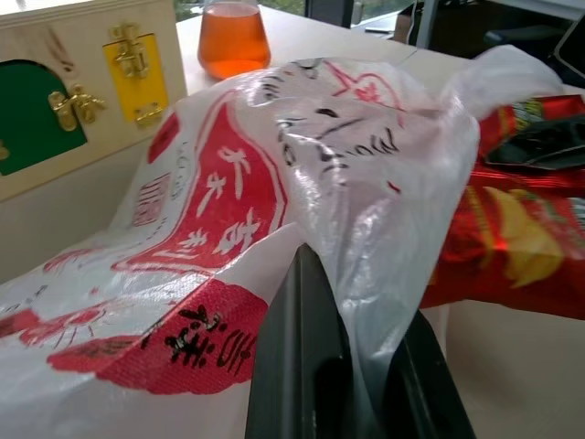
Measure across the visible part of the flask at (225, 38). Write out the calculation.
Actual size: about 7.4 cm
Endpoints: (198, 46), (263, 28)
Size in pixels = sqrt((263 - 198)^2 + (46 - 28)^2) = 67 px
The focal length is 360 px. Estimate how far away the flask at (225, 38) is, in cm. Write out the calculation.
Depth = focal length * actual size / size in pixels = 360 * 7.4 / 67 = 39.8 cm
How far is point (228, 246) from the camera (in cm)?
15.3
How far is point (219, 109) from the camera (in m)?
0.173
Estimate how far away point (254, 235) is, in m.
0.146
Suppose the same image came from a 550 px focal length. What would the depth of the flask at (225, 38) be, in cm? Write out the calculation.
Depth = focal length * actual size / size in pixels = 550 * 7.4 / 67 = 60.7 cm
